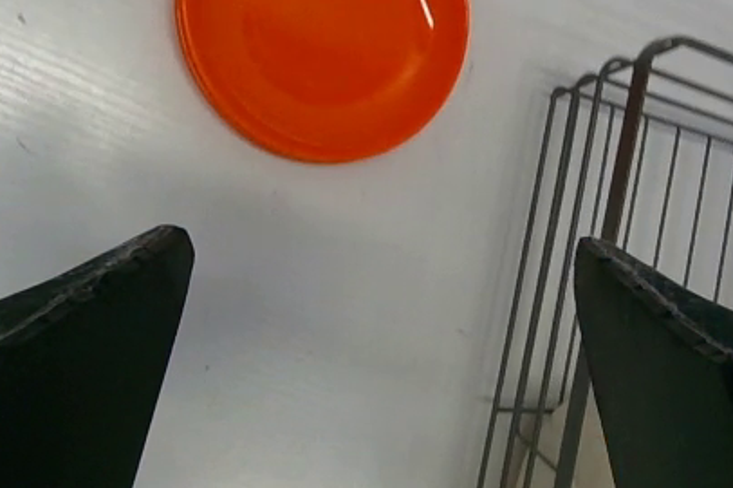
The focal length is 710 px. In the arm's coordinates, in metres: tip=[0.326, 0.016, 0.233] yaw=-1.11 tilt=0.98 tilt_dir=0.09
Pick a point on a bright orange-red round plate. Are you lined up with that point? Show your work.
Bright orange-red round plate: at (322, 6)
Where the gripper would land if lowered straight down: (182, 202)
Offset right in the image ≈ 0.067 m
Offset up in the image ≈ 0.101 m
Image right, in the arm's axes = (cos(yaw), sin(yaw)) = (cos(-1.11), sin(-1.11)) = (0.445, -0.896)
Image up, in the arm's axes = (-sin(yaw), cos(yaw)) = (0.896, 0.445)
Move = offset right · image right + offset up · image up = 0.067 · (0.445, -0.896) + 0.101 · (0.896, 0.445) = (0.120, -0.015) m
Target = tip + move = (0.326, 0.016) + (0.120, -0.015) = (0.446, 0.001) m
Distance to move = √(0.120² + (-0.015)²) = 0.121 m
Lined up (within 0.02 m)? 0.121 ≥ 0.02, so no
